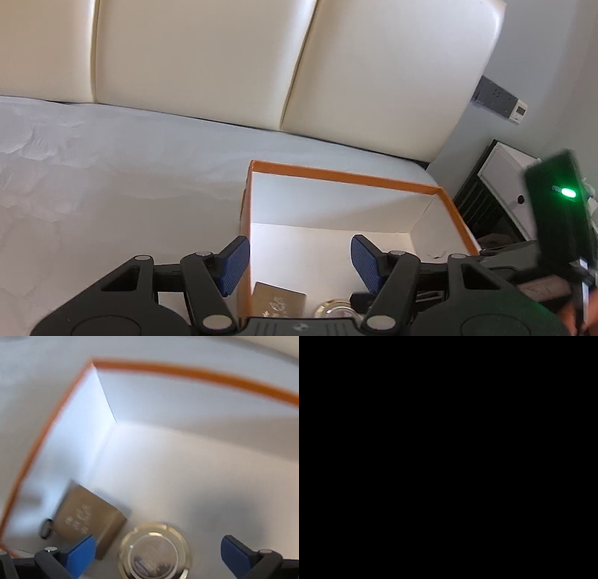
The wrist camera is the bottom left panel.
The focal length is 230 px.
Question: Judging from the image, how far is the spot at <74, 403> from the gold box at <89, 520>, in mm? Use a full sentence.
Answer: The spot at <74, 403> and the gold box at <89, 520> are 122 millimetres apart.

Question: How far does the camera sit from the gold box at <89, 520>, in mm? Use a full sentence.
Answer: Seen from the camera, the gold box at <89, 520> lies at a depth of 228 millimetres.

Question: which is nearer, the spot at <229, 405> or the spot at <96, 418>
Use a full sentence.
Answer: Between the spot at <229, 405> and the spot at <96, 418>, the one more in the foreground is the spot at <229, 405>.

